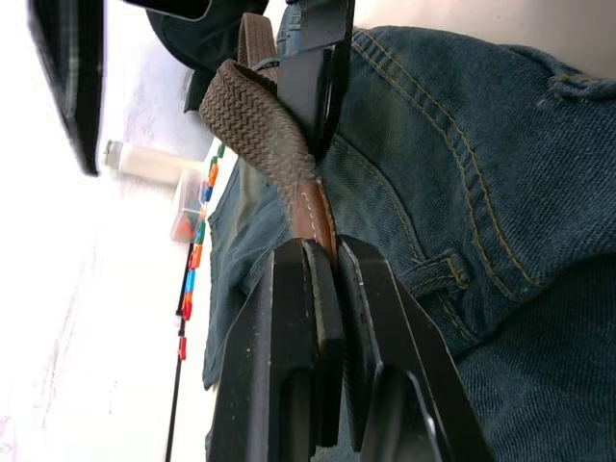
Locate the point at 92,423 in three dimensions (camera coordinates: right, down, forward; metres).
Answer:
(-0.311, 0.285, 0.547)

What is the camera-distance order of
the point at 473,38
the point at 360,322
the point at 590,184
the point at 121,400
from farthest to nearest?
the point at 121,400 → the point at 473,38 → the point at 590,184 → the point at 360,322

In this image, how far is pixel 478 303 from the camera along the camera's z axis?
11.3 cm

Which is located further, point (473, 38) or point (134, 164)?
point (134, 164)

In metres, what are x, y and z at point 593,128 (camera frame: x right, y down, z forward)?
(0.075, -0.026, 0.095)

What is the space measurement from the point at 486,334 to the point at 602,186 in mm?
50

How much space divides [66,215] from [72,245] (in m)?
0.068

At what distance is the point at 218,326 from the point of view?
38.8 centimetres

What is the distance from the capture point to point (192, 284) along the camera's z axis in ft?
2.236

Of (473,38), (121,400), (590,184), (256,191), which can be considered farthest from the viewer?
(121,400)

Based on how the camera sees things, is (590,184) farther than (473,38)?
No

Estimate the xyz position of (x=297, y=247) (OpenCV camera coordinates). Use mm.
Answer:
(-1, 4, 81)

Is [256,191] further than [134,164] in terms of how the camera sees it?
No

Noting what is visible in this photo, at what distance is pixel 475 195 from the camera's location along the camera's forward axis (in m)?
0.119

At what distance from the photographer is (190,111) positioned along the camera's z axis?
0.965 metres

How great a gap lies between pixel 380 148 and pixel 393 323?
0.414 feet

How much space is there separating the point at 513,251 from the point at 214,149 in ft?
2.453

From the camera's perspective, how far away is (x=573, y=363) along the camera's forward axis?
91 mm

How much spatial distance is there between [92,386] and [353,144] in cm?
58.9

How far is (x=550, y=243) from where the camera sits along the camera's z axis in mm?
93

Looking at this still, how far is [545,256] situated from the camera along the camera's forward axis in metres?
0.094

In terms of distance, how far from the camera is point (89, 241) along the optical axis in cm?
70.2

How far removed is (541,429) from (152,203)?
0.805 m
